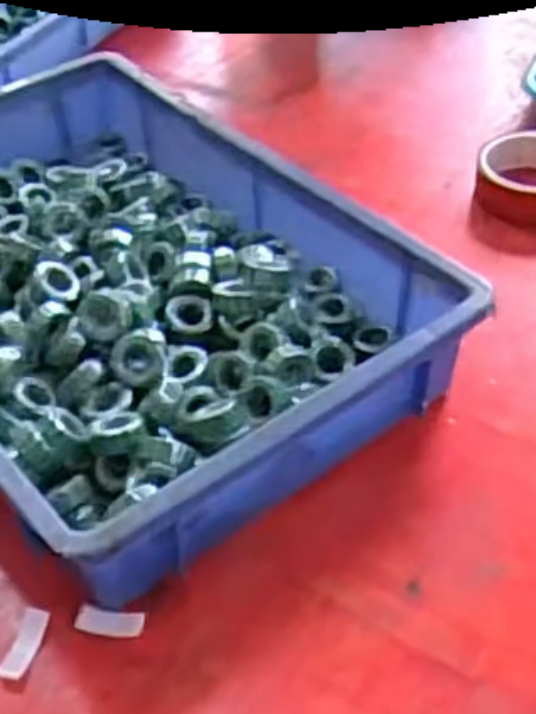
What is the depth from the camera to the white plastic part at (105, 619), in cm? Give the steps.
Opposite edges: (76, 618), (144, 627)
Physical size across the line of sight ≈ 3.5 cm
Size in the image = √((144 − 76)² + (627 − 618)²) = 69 px
Focal length ≈ 990 px
Depth = focal length × physical size / size in the image = 990 × 3.5 / 69 = 50.2 cm
